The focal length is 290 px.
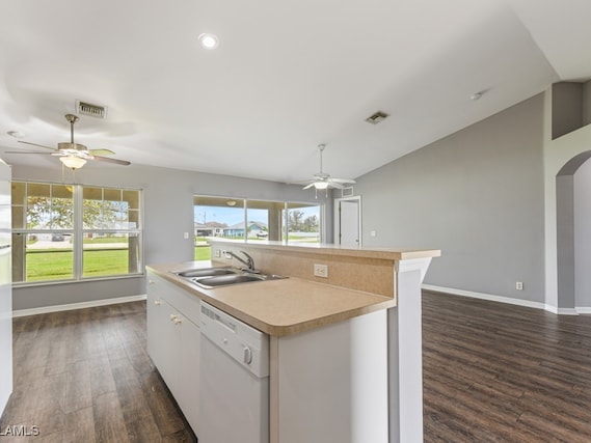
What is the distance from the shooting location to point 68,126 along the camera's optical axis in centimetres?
362

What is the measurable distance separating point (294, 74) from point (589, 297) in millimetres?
5030

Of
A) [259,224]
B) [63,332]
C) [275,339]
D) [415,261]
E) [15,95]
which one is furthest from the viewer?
[259,224]

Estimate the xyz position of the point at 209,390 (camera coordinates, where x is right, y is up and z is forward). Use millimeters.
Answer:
(-403, -794, 1346)

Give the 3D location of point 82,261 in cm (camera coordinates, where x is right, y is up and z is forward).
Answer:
(-348, -66, 474)

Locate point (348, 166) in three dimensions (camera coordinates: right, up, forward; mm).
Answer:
(1235, 1275, 6613)

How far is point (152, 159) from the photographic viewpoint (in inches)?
198

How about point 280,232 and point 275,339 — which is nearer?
point 275,339

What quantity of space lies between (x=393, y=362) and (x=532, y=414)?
4.32 ft

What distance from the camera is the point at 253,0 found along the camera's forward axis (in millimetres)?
2173

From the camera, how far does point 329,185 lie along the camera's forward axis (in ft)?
17.7

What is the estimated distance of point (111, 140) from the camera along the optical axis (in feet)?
13.7

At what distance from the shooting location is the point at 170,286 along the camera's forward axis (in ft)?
6.56

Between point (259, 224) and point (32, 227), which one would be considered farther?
point (259, 224)

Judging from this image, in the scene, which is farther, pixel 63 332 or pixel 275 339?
pixel 63 332

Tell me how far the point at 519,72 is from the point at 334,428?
185 inches

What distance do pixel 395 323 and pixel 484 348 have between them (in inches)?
86.5

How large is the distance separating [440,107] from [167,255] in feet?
17.6

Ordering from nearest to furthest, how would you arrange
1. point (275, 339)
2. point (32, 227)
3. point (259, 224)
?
1. point (275, 339)
2. point (32, 227)
3. point (259, 224)

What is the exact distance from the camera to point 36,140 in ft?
13.2

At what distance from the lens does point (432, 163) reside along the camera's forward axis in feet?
18.7

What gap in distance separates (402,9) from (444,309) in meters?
3.87

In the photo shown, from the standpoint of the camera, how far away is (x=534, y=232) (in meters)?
4.34
